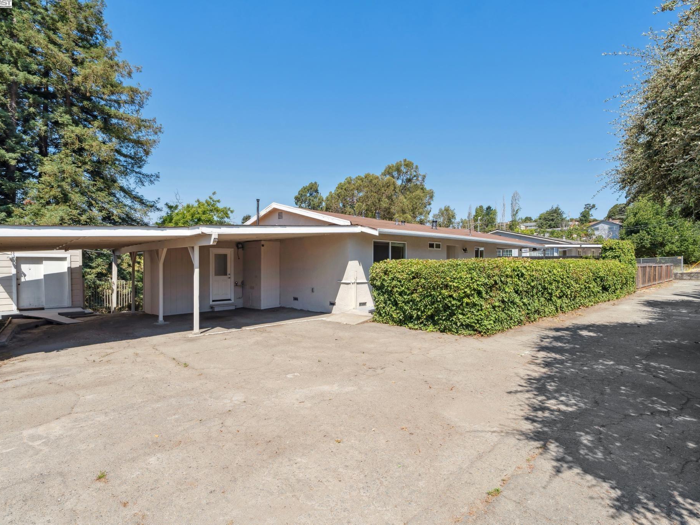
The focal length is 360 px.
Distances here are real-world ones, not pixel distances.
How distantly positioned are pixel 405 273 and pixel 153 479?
7411 millimetres

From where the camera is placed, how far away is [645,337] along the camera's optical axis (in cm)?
842

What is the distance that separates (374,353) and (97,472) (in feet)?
15.9

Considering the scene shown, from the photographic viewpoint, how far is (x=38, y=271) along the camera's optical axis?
13634 mm

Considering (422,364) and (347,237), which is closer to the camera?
(422,364)

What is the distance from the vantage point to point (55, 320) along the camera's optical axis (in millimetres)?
11658

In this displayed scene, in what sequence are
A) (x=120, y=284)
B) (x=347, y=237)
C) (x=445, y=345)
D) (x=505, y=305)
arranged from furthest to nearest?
1. (x=120, y=284)
2. (x=347, y=237)
3. (x=505, y=305)
4. (x=445, y=345)

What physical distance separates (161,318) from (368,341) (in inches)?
261

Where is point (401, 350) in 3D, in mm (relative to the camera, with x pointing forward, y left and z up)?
(7387, -1056, -1806)

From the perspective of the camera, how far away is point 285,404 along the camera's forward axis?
4.71 m

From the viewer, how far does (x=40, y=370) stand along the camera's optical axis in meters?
6.40

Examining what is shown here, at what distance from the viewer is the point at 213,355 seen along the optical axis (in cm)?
722

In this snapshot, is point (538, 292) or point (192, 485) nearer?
point (192, 485)

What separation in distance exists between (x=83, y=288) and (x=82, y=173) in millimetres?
6305

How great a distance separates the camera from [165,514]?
8.72 feet

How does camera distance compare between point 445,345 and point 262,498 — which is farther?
point 445,345

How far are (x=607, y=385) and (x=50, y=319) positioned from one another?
578 inches

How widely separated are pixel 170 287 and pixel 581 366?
1226 centimetres

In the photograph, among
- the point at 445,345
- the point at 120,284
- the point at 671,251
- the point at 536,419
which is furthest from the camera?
the point at 671,251

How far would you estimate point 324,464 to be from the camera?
10.8 ft

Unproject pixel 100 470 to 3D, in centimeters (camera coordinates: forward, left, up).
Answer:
(324, 218, -182)

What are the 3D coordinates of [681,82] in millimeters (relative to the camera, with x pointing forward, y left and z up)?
(4731, -4430, 2404)

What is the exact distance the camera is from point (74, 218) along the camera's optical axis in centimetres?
1692
